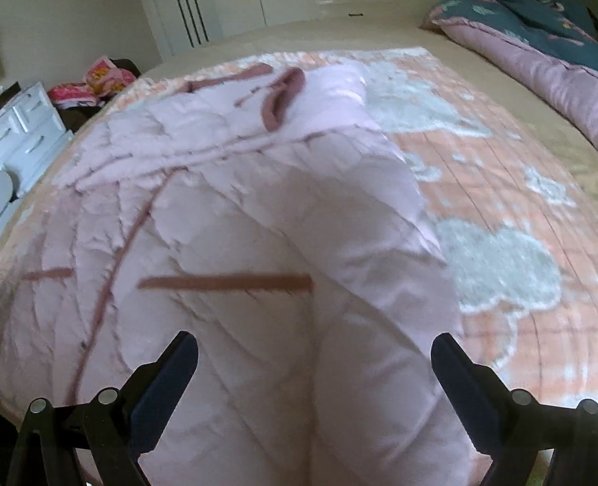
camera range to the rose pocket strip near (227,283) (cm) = 18.8
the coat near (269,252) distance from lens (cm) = 20.1
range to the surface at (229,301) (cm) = 17.9
